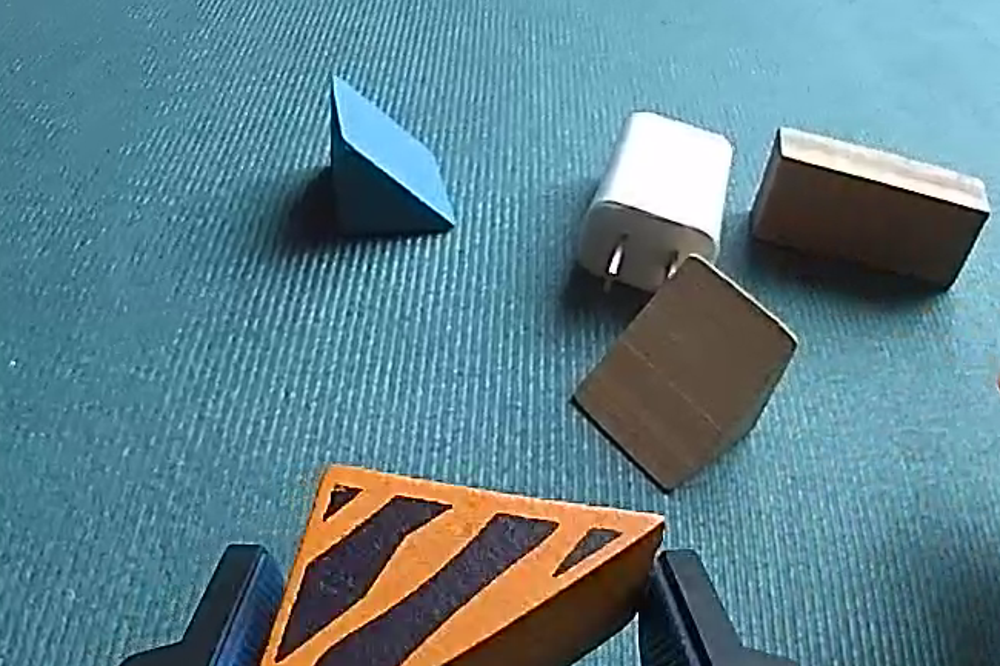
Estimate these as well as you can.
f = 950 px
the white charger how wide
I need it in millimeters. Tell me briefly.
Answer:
Approximately 29 millimetres.
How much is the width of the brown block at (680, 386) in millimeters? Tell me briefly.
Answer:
It measures about 39 millimetres.
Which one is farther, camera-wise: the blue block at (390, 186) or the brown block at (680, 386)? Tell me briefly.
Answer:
The more distant is the blue block.
